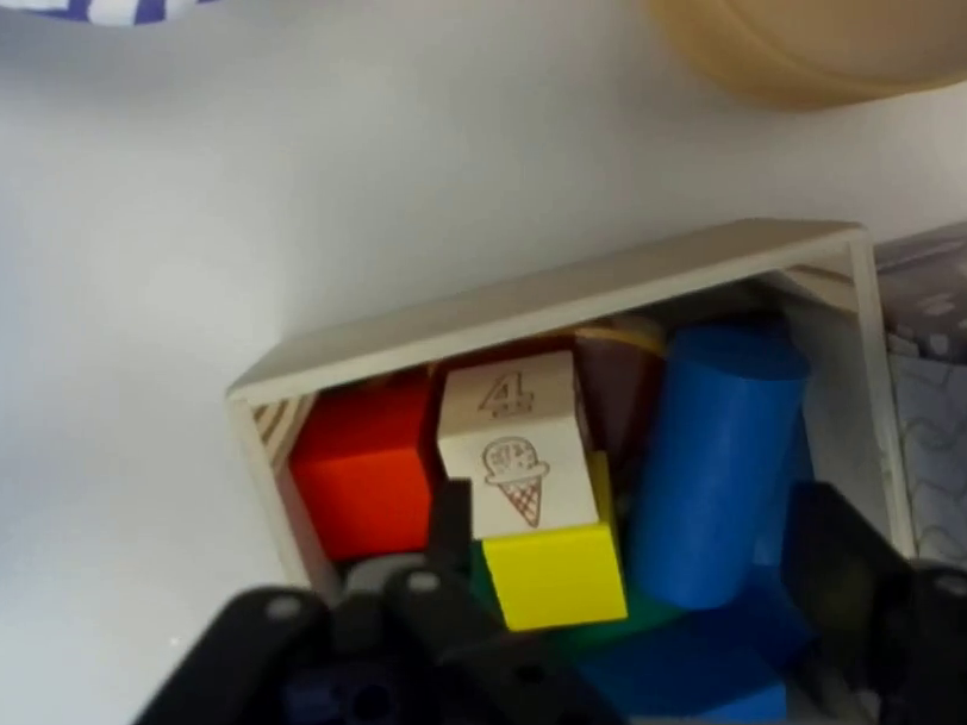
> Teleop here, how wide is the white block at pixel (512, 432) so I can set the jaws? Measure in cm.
3.1cm
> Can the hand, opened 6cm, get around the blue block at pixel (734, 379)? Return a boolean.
True
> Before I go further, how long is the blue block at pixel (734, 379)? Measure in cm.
6.5cm
